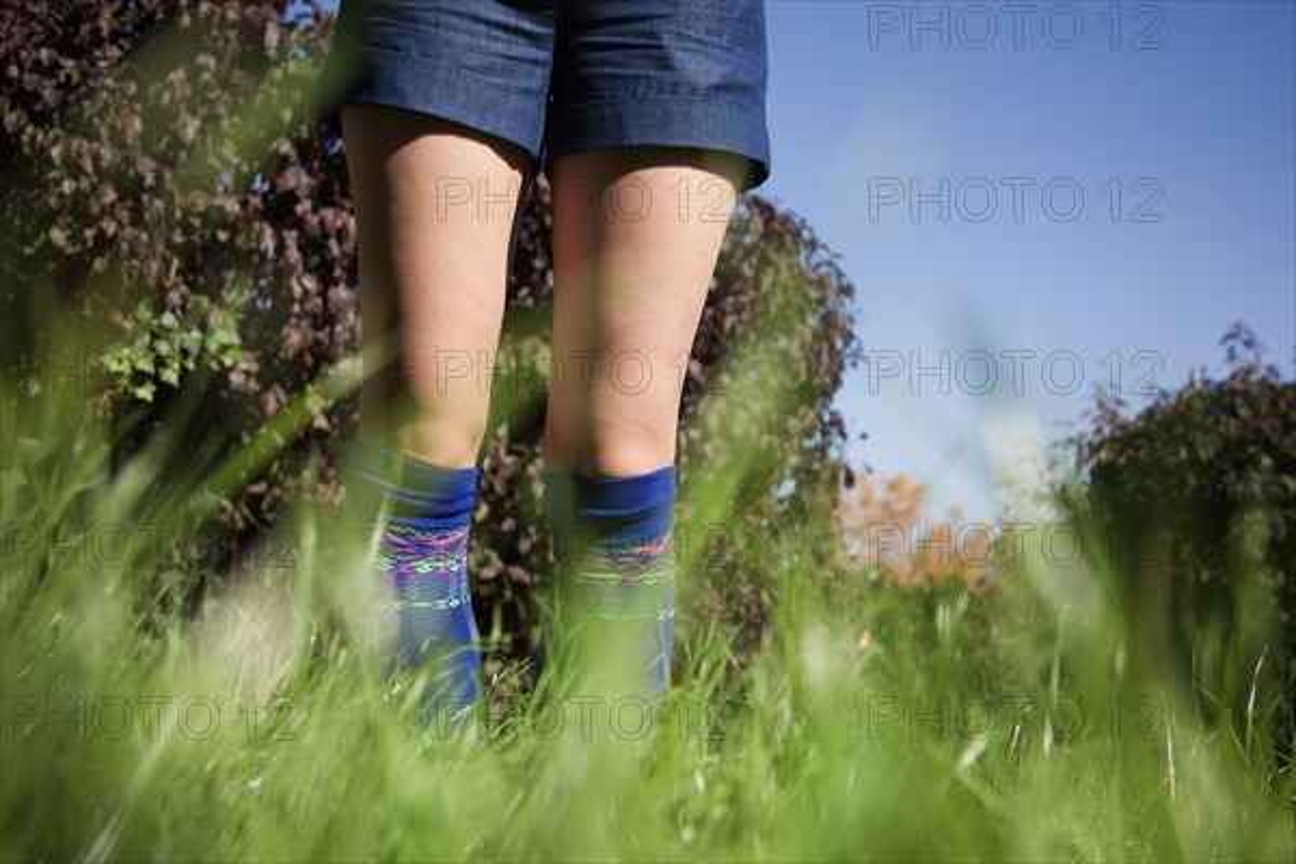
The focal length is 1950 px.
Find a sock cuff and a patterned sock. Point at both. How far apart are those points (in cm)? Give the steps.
Sock cuff: pixel (612, 504), depth ≈ 172.1 cm
Patterned sock: pixel (426, 567), depth ≈ 170.8 cm
Difference in the image plane ≈ 17.1 cm
Depth difference = 172.1 - 170.8 = 1.3 cm
Distance = √(difference in the image plane² + depth difference²) = √(17.1² + 1.3²) = 17.1 cm
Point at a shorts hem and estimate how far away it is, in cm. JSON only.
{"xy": [441, 96], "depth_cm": 165.7}
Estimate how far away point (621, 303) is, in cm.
169.4
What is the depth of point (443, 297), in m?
1.688
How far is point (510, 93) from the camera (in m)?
1.693
